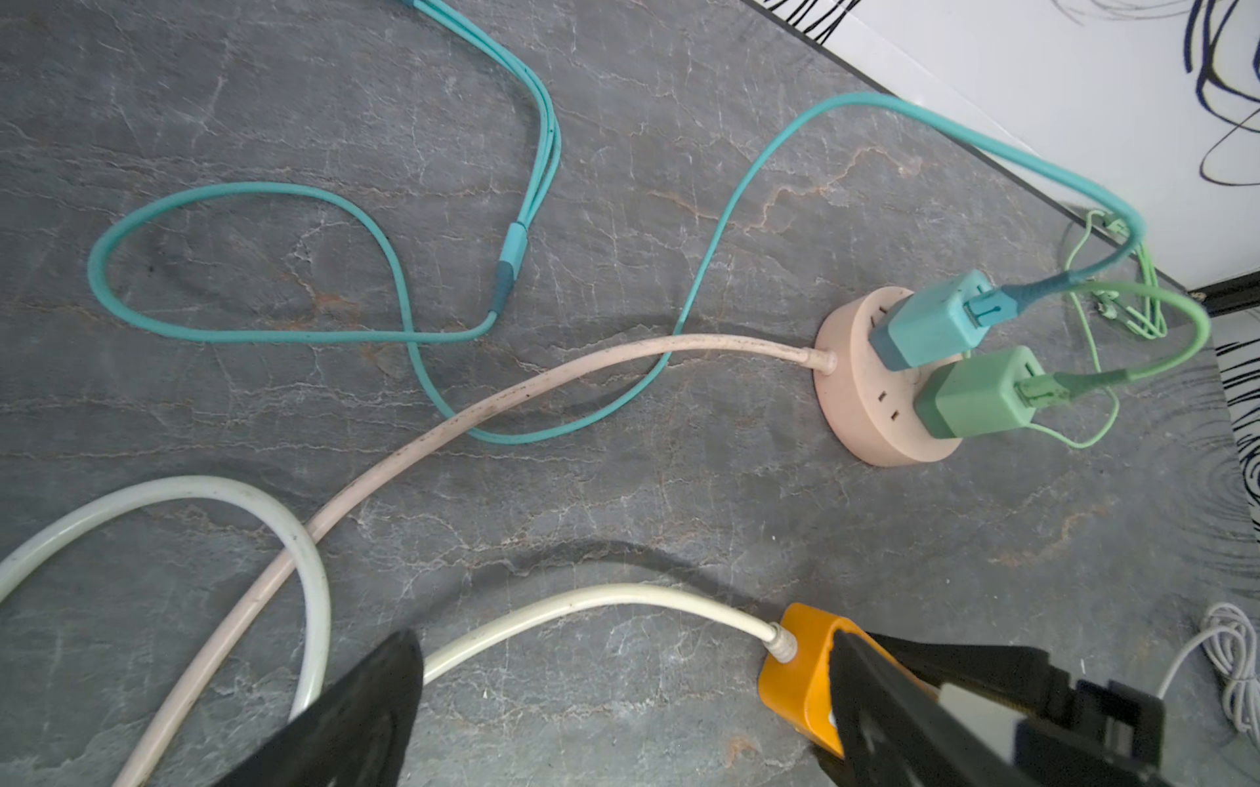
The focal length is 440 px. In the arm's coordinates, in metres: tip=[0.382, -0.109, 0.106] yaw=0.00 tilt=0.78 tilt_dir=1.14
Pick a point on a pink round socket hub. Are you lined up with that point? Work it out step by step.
Pink round socket hub: pixel (855, 415)
Where the gripper would land if lowered straight down: (528, 582)
Offset right in the image ≈ 0.175 m
Offset up in the image ≈ 0.076 m
Image right, in the arm's axes = (cos(yaw), sin(yaw)) = (cos(0.00), sin(0.00)) = (1.000, 0.000)
Image up, in the arm's axes = (-sin(yaw), cos(yaw)) = (0.000, 1.000)
Move = offset right × image right + offset up × image up = 0.175 × (1.000, 0.000) + 0.076 × (0.000, 1.000) = (0.175, 0.076) m
Goal = tip + move = (0.382, -0.109) + (0.175, 0.076) = (0.557, -0.033) m
Length of the move = √(0.175² + 0.076²) = 0.191 m
Lined up (within 0.02 m)? 0.191 ≥ 0.02, so no
